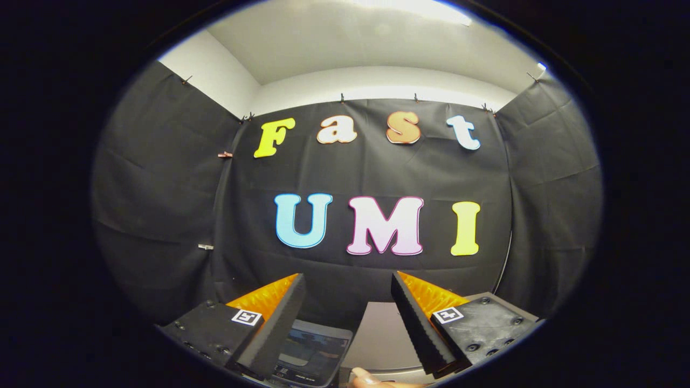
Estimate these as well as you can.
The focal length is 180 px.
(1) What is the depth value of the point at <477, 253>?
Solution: 0.672 m.
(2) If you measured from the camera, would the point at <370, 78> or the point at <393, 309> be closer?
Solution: The point at <393, 309>.
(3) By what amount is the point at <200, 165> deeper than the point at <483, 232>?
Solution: 0.136 m.
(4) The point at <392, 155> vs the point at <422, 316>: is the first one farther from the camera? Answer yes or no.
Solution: Yes.
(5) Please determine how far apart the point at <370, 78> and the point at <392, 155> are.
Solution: 1.533 m.
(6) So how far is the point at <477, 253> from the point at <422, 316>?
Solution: 0.875 m.
